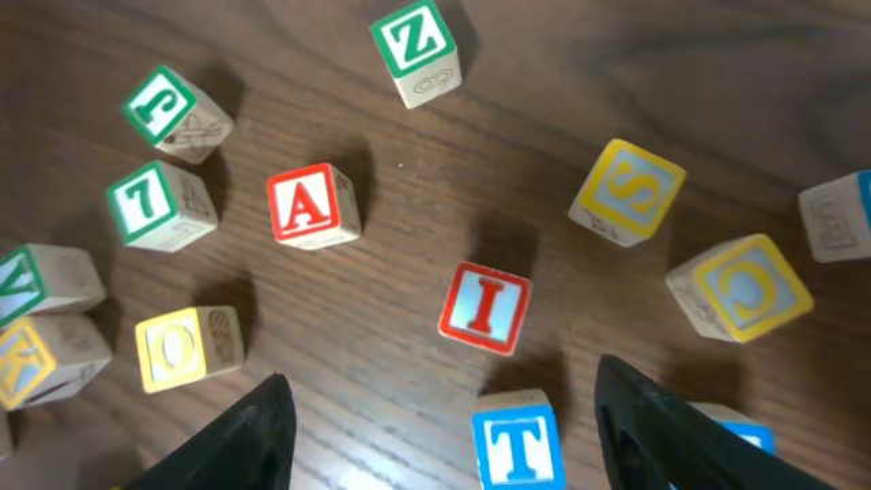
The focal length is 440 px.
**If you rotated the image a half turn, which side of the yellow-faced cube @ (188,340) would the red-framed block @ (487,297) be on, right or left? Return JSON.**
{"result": "left"}

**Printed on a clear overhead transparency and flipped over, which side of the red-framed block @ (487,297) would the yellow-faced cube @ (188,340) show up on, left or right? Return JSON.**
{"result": "right"}

